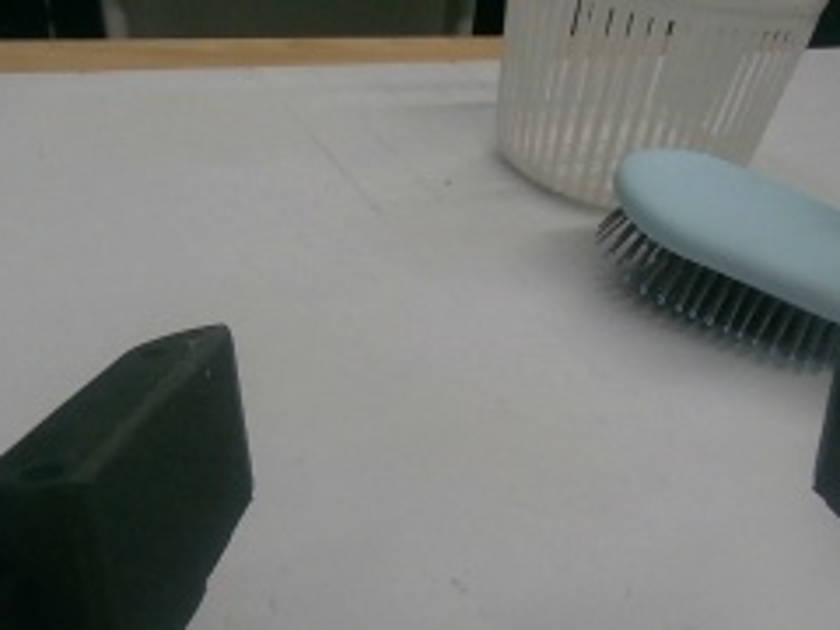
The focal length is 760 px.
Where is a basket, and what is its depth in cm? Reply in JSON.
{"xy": [635, 75], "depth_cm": 29.3}
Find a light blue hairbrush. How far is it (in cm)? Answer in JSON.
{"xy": [729, 250], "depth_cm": 25.7}
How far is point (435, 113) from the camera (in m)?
0.389
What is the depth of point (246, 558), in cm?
17.4
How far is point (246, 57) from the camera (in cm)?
44.5
